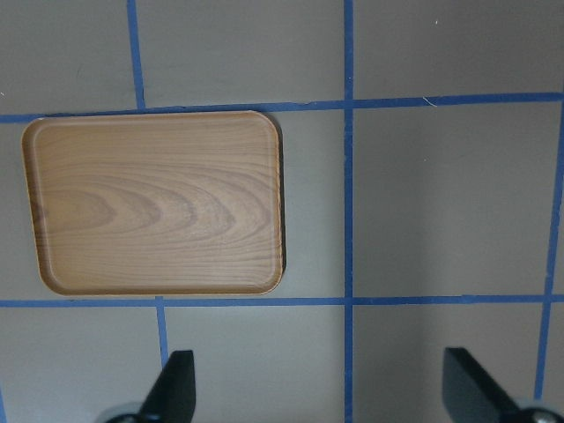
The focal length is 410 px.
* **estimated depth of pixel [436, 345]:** 52.0 cm
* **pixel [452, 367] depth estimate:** 13.8 cm
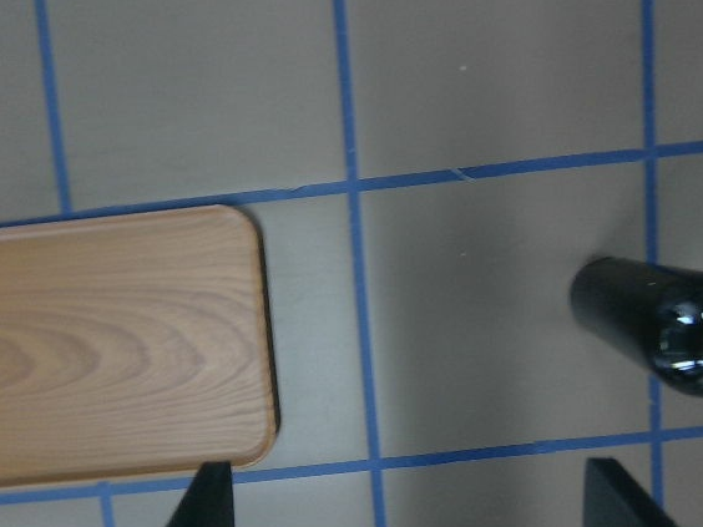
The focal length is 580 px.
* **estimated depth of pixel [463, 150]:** 47.5 cm
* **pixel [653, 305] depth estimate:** 34.1 cm
